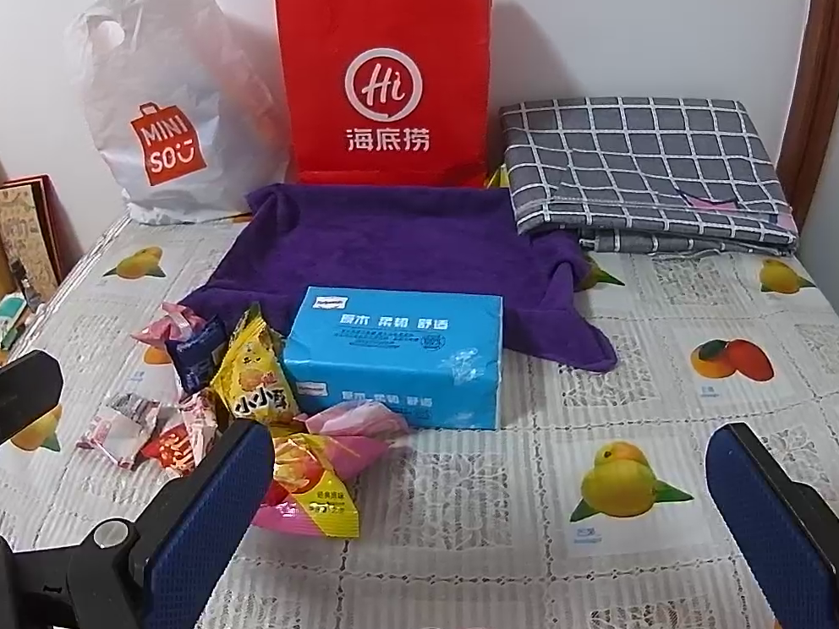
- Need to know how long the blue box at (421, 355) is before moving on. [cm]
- 15.2 cm
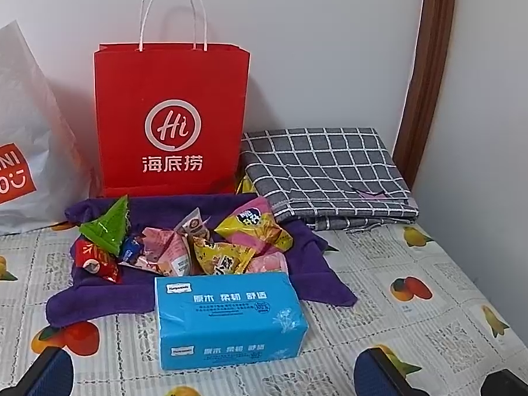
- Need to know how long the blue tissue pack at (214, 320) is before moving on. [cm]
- 15.1 cm
